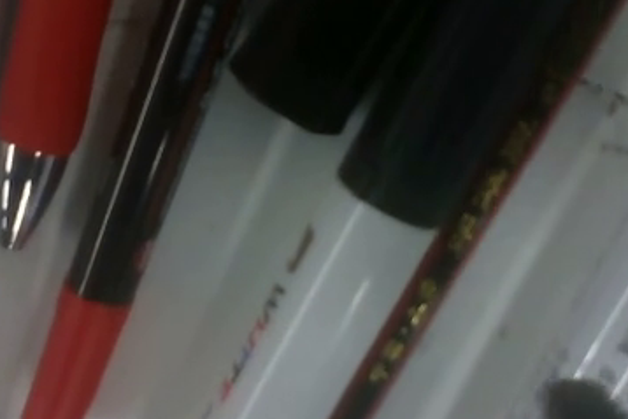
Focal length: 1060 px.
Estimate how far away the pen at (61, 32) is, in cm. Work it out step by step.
Actual size ≈ 1.1 cm
Opposite edges: (16, 23), (100, 41)
Size in pixels = √((100 - 16)² + (41 - 23)²) = 86 px
Depth = focal length · actual size / size in pixels = 1060 · 1.1 / 86 = 13.6 cm
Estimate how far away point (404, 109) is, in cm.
13.9
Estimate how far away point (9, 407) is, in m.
0.17
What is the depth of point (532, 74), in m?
0.14
